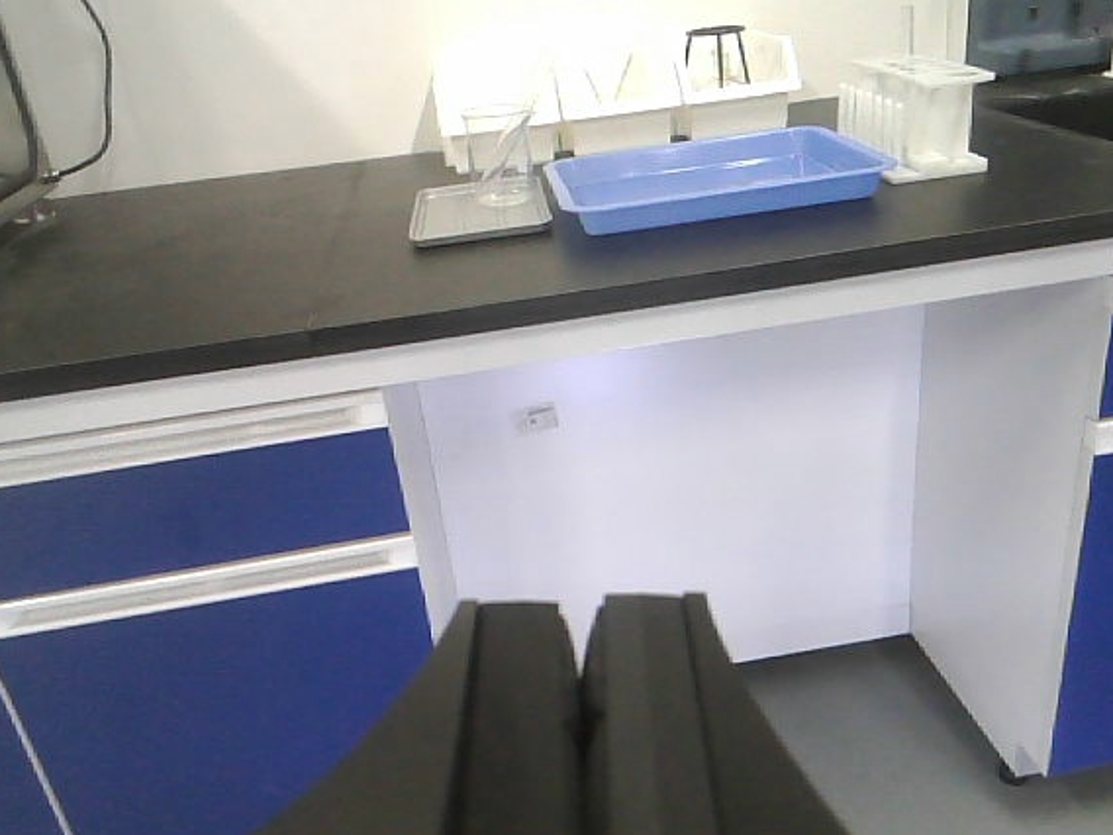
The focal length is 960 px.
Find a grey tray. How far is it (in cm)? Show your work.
Location: (451, 214)
Opposite edges: (412, 219), (546, 203)
Apparent size = sqrt((546 - 412)^2 + (219 - 203)^2) = 135 px
True size ≈ 14.7 cm
Depth = focal length * true size / apparent size = 960 * 14.7 / 135 = 104.5 cm
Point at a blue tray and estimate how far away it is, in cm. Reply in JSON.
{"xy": [847, 175], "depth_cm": 90.9}
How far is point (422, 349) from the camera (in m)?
0.791
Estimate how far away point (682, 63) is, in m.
1.279
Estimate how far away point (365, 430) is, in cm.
83.5
